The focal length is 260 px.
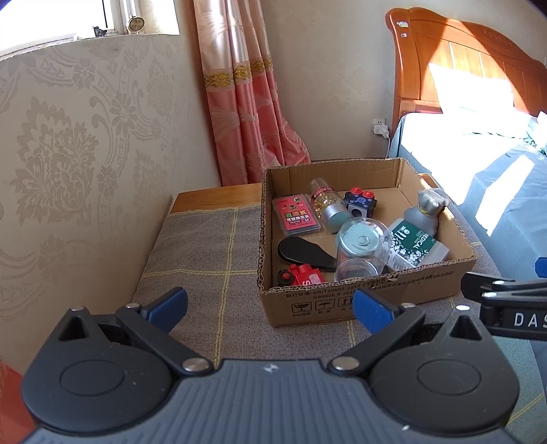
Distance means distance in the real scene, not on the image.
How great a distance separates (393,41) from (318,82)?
54.1 cm

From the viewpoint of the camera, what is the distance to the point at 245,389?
5.1 centimetres

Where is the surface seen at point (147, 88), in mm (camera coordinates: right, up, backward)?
(-245, 281, -408)

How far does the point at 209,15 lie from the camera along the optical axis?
1.849 feet

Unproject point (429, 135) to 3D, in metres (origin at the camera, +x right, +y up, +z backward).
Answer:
(0.725, 0.429, -0.942)

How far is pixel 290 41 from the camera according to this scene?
3.520 ft

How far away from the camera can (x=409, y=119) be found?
1089 mm

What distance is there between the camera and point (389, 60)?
3.647ft

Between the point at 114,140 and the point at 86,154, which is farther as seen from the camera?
the point at 114,140

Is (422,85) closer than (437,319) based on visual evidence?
No

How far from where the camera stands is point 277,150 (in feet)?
3.735

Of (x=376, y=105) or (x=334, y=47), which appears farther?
(x=376, y=105)

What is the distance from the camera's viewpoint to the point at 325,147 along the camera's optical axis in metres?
1.490

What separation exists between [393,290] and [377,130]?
1.435 m

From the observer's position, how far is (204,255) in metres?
0.381

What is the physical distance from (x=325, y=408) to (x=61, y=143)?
330 millimetres

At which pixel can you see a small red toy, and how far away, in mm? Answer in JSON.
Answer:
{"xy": [301, 275], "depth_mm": 290}

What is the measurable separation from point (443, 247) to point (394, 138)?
119.5 cm
